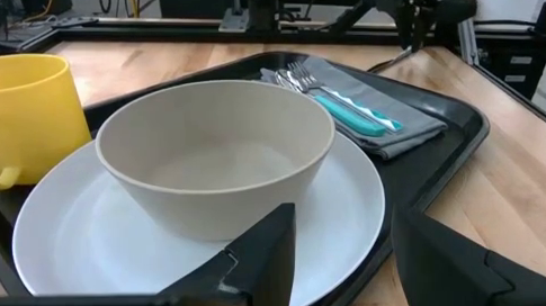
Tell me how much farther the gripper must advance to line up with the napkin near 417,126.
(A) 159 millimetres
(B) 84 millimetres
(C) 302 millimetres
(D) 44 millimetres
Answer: C
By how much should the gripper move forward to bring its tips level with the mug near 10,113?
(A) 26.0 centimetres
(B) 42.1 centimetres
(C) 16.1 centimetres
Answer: C
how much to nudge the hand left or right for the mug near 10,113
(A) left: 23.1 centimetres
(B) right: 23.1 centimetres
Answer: A
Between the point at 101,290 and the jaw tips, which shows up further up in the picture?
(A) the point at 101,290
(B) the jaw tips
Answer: B
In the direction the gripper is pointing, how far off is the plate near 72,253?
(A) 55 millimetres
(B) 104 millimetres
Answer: B
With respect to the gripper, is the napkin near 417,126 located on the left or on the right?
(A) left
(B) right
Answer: B
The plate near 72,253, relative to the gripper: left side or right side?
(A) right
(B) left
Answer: B
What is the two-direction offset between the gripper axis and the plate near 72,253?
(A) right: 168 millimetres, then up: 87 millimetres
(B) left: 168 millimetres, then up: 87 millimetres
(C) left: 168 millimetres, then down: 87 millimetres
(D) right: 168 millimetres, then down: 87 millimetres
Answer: C
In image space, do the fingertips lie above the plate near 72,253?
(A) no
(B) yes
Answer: B
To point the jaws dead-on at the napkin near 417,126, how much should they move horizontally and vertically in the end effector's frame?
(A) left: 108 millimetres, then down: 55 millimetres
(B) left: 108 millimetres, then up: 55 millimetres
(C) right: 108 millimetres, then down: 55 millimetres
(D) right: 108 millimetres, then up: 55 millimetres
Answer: C
